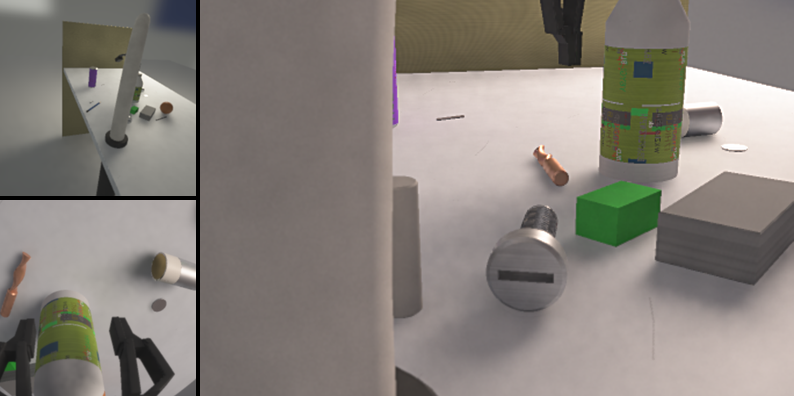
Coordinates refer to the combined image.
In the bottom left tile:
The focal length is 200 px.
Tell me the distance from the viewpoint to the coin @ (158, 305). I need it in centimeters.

I'd estimate 27.2 cm.

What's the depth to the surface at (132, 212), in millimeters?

It's roughly 194 mm from the lens.

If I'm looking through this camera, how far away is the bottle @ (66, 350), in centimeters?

Depth: 16.2 cm.

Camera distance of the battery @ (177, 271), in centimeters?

The depth is 20.6 cm.

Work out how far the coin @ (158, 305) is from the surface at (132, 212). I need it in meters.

About 0.133 m apart.

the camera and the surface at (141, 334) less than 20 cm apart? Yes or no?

no

